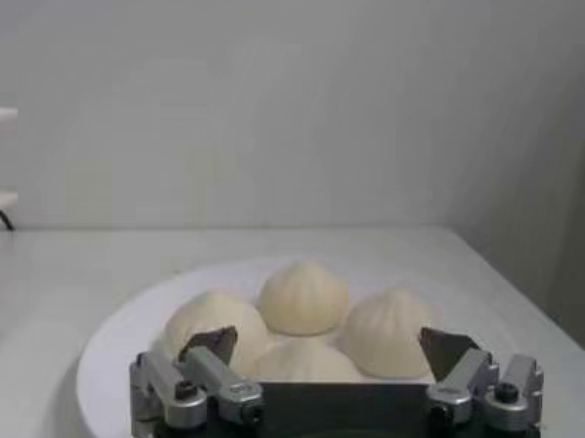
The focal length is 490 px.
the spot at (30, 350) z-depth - 40 centimetres
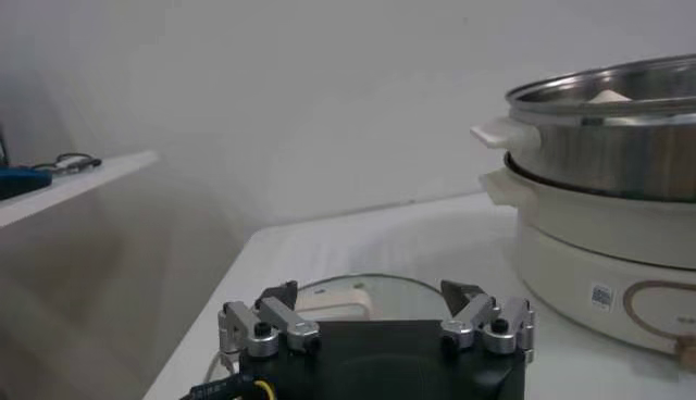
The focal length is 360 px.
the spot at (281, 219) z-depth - 76 centimetres
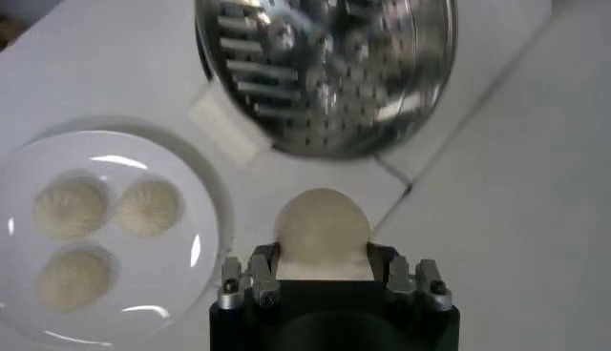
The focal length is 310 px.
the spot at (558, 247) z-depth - 80 centimetres
